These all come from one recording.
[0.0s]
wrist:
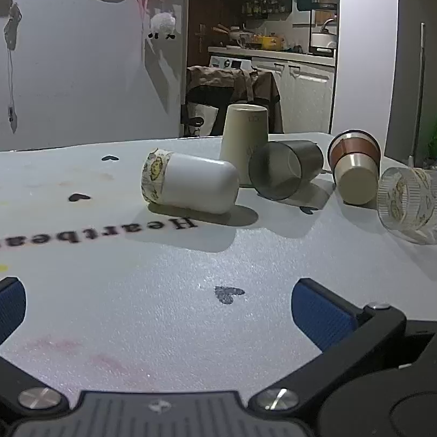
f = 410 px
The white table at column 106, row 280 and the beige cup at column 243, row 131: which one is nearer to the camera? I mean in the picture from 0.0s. The white table
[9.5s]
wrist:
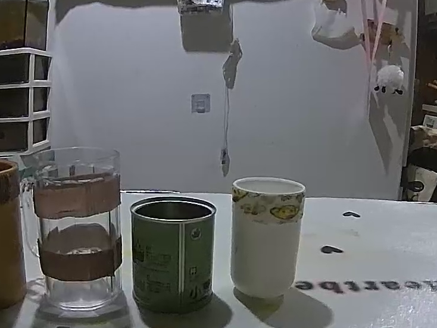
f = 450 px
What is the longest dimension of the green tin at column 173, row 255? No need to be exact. Approximately 10 centimeters
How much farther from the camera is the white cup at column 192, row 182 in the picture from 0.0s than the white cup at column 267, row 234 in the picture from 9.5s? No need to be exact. 6 centimeters
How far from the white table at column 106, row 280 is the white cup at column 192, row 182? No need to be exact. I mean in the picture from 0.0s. Approximately 15 centimeters
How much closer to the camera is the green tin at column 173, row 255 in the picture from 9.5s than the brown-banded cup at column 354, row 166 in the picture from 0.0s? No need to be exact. 11 centimeters
